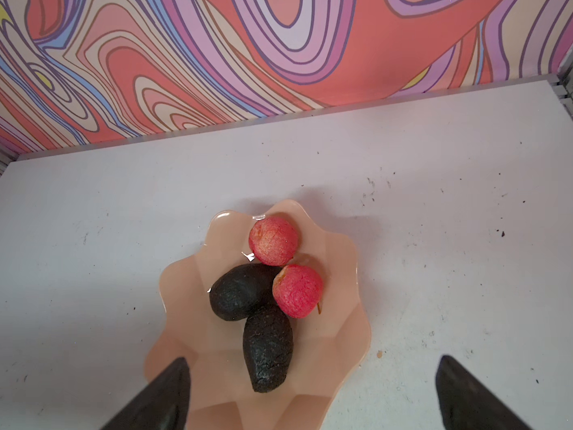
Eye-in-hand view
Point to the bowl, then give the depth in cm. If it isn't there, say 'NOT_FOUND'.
(326, 394), 26.2 centimeters
